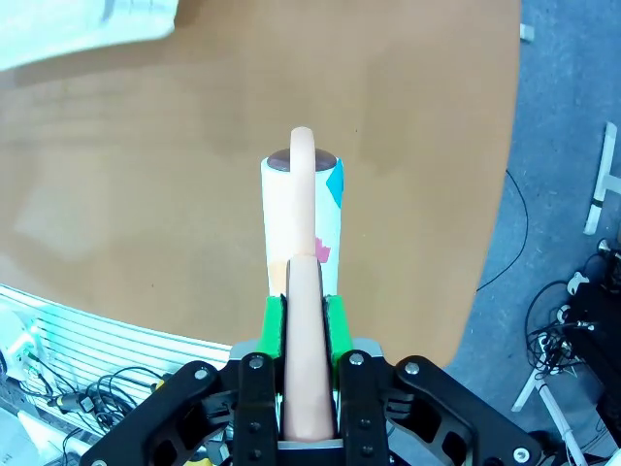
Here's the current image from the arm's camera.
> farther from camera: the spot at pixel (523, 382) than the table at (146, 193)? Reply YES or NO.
YES
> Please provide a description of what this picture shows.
A black robotic gripper with green pads and a long pale beige piece extends over a tan table towards a white cylindrical object with coloured patches, with cables and a blue-grey floor visible around the table.
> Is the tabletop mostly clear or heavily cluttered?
Mostly clear
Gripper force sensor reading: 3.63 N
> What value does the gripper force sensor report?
The gripper force sensor reports 3.63 N.
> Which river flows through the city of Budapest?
The Danube flows through Budapest.
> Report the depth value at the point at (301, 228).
7.3 in
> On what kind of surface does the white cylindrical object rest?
A tan tabletop
